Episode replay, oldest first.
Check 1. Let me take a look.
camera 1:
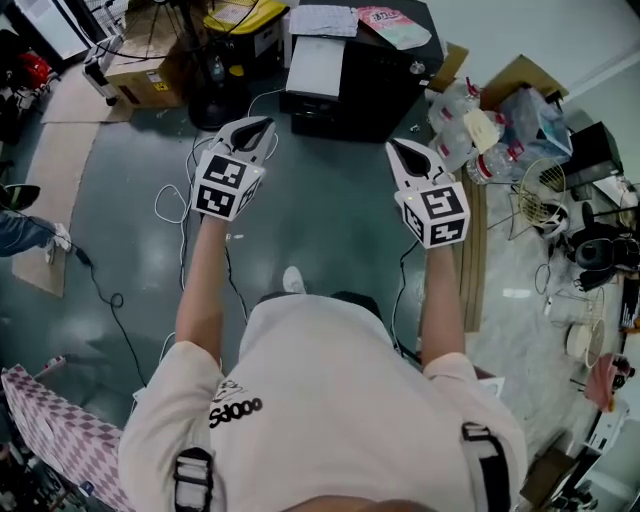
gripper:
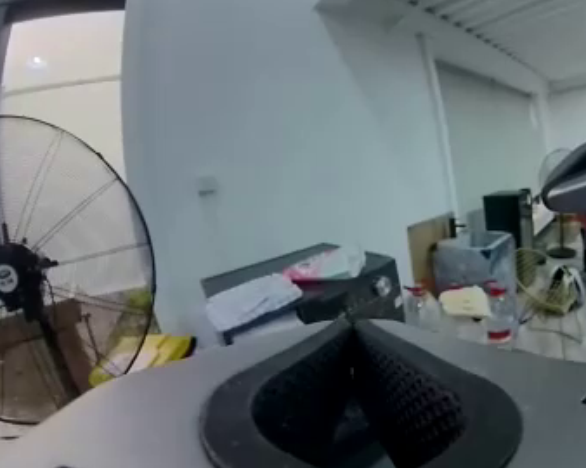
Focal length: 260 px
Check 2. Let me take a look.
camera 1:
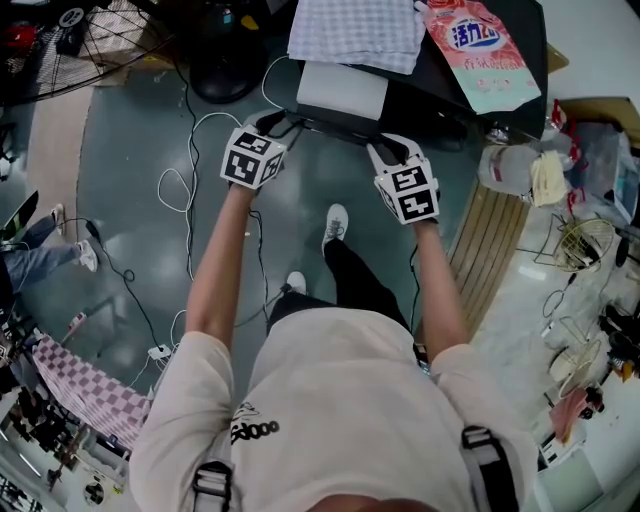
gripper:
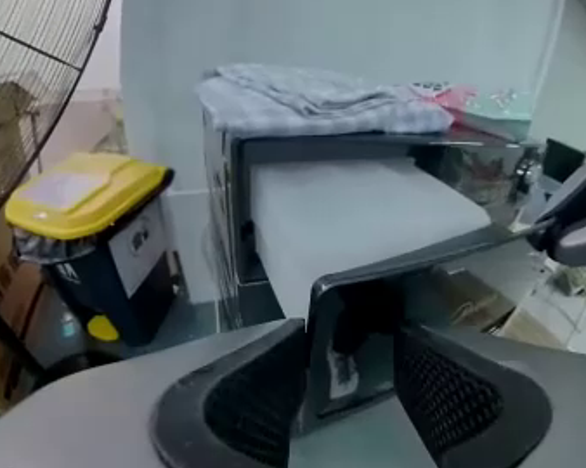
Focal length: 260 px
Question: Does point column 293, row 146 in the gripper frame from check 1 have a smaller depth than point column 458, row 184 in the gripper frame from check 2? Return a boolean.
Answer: false

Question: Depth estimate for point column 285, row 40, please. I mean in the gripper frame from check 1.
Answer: 1.35 m

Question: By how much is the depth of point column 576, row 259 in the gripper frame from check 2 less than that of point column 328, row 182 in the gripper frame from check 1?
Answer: 1.46 m

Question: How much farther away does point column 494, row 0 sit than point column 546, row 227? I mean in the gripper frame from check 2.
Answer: 0.61 m

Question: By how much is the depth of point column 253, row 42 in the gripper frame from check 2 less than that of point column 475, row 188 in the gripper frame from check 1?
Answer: 1.80 m

